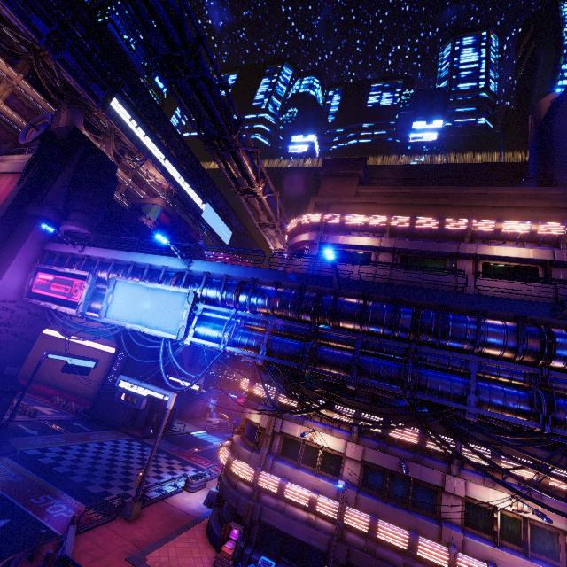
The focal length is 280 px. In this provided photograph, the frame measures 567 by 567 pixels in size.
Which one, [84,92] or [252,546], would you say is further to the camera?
[84,92]

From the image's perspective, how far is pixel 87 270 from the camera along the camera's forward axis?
72.7 feet

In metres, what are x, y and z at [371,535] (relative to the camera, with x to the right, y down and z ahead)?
(4.41, 12.62, 14.20)

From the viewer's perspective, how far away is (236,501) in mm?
16859

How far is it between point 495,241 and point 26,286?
3512 centimetres

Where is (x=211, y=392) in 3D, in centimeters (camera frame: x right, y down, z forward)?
(-1438, 2162, 5647)

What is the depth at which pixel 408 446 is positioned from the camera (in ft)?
51.2

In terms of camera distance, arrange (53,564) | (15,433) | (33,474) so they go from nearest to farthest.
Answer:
(53,564) < (33,474) < (15,433)

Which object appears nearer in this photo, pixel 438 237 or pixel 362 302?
pixel 362 302

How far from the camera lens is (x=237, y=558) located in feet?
50.8

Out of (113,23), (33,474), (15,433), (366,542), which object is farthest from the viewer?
(113,23)

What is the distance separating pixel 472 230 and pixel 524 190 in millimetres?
6626

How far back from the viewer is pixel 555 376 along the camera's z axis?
11695 millimetres

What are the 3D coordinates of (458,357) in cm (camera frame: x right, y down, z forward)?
(797, 337, 1291)

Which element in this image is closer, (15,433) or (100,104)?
(15,433)

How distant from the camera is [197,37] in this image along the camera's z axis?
50.5 feet

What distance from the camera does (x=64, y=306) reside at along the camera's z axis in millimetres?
21000

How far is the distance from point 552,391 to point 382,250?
12070 mm

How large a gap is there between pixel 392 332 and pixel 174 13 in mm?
18645

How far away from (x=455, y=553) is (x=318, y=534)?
6.50 metres

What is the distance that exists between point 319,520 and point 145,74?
99.4 m

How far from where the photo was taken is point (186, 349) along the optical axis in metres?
36.5

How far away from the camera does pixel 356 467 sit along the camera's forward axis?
16219 millimetres
